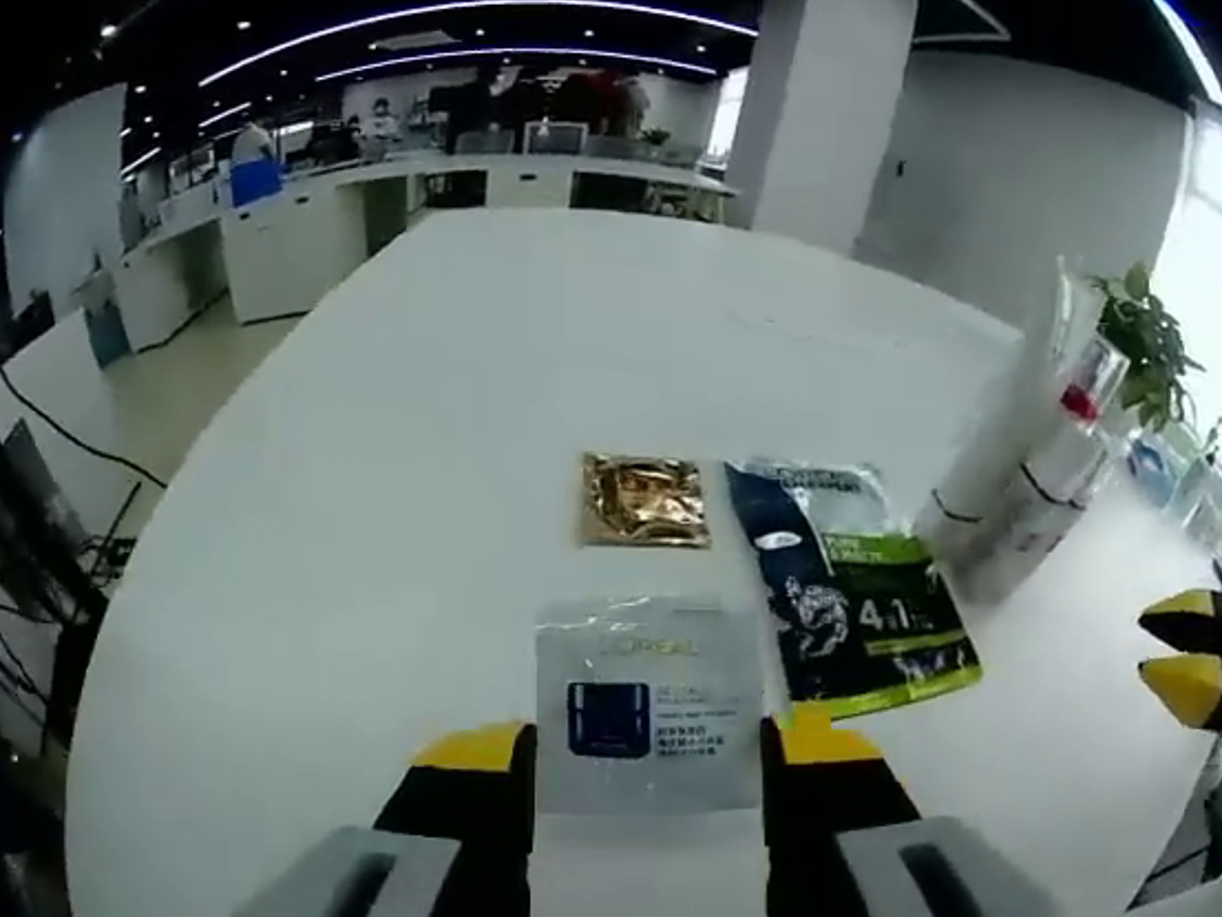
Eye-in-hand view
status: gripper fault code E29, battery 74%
If I'm looking through this camera, how far away is the table near 354,504 (cm)? Answer: 20.7 cm.
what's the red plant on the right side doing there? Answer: the plant is green, not red
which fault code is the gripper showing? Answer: E29
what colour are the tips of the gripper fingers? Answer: yellow
Would you mind estimating how wide the gold packet near 644,498 is (cm)? Answer: 6.3 cm.
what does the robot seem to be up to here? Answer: it seems to be picking up or placing small flat packets on a white table.
whats closer to the camera the sachet near 646,703 or the gold packet near 644,498 Answer: The sachet.
